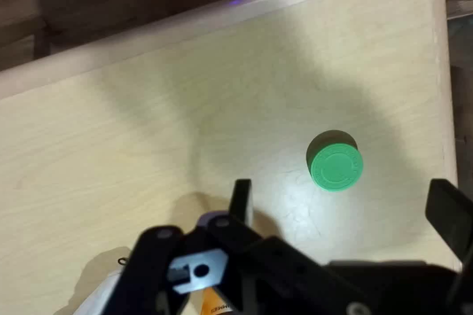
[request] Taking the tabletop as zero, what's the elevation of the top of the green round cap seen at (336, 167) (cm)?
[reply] It reaches 2.1 centimetres.
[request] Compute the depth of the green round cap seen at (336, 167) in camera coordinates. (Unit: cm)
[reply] The green round cap seen at (336, 167) sits about 41.4 centimetres away.
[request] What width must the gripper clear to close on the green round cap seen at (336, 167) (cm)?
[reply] Roughly 6.9 centimetres.
